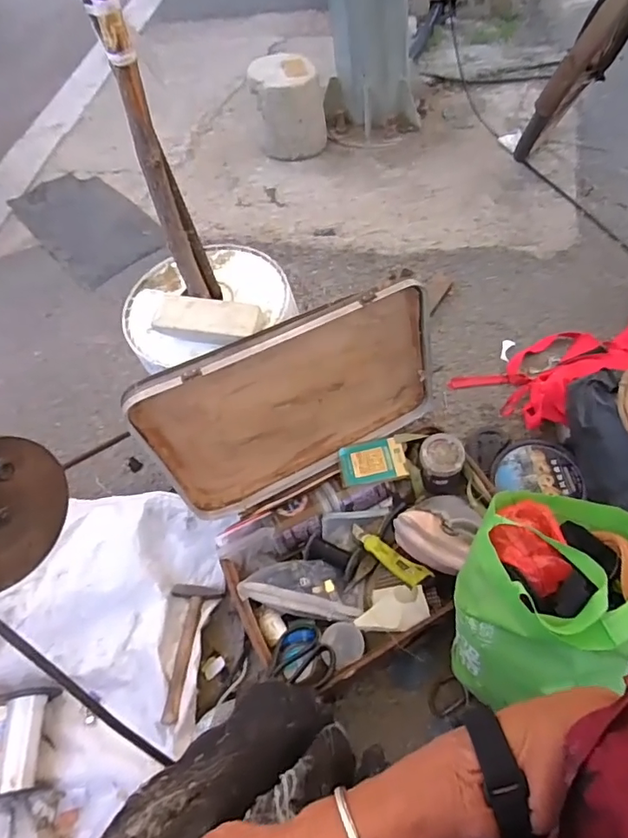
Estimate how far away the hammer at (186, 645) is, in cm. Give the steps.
Opposite edges: (214, 587), (163, 723)
Real size across the view ≈ 24.6 cm
Size in the image = √((214 − 163)² + (723 − 587)²) = 145 px
Focal length ≈ 510 px
Depth = focal length × real size ÷ size in the image = 510 × 24.6 ÷ 145 = 86.5 cm
